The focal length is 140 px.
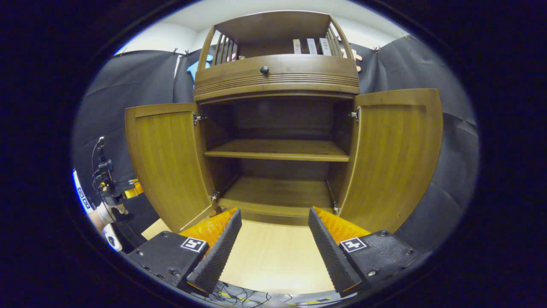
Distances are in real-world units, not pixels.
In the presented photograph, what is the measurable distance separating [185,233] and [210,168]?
20.66 inches

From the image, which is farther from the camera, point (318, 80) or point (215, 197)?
point (215, 197)

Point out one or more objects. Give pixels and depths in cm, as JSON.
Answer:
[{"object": "light wooden floor", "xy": [273, 261], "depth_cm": 36.4}, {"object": "brown wooden shoe cabinet", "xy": [277, 79], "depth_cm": 34.4}]

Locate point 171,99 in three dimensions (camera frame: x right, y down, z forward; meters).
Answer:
(-0.868, -0.559, 0.807)

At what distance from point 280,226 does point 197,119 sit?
24.34 inches

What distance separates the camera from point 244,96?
387mm

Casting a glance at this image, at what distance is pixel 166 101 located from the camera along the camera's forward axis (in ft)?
2.513

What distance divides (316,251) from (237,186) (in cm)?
57.6

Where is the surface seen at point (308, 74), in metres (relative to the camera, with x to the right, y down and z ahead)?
(0.101, -0.276, 0.322)

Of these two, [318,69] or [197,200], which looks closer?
[318,69]

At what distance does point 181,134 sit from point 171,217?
339 mm

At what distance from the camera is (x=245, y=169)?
0.875 meters

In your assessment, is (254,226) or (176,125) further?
(254,226)

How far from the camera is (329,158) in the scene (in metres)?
0.411

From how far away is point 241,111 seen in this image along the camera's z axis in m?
0.738

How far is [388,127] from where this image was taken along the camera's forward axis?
7.83 inches

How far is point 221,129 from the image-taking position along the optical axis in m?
0.630

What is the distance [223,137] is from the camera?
65.3 cm
